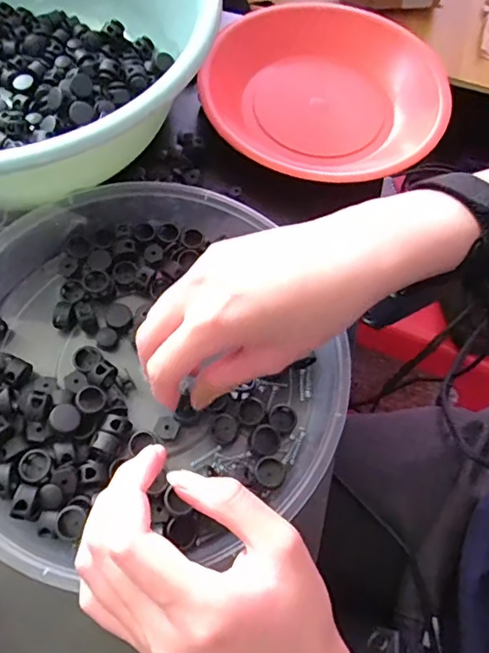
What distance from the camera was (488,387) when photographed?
2.282 feet

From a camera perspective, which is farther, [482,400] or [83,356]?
[482,400]

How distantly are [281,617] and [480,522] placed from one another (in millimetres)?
213

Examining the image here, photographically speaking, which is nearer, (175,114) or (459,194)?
(459,194)

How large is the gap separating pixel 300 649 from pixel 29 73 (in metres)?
0.430

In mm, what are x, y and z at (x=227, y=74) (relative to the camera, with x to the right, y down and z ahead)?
(-14, -203, 405)

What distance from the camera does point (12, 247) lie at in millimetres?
324

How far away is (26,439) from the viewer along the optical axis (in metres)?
0.285

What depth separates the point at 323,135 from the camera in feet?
1.382

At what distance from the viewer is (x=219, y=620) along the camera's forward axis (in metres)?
0.193

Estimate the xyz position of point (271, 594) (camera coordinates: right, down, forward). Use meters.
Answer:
(0.011, 0.107, 0.212)

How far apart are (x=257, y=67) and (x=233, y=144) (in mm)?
107

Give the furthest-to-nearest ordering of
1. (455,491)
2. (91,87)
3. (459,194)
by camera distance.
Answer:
1. (455,491)
2. (91,87)
3. (459,194)

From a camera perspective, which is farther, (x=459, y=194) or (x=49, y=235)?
(x=49, y=235)

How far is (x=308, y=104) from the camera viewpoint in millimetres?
429

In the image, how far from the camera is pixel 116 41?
41.9 cm

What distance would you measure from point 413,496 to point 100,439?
0.920 ft

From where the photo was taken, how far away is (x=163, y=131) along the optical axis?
39.9 cm

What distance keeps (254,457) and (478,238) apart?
0.167m

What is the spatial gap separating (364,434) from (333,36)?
1.182 feet

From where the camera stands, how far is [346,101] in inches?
17.23

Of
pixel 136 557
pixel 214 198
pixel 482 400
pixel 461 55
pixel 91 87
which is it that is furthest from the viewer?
pixel 461 55

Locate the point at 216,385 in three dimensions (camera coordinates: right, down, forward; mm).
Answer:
(-15, 31, 275)
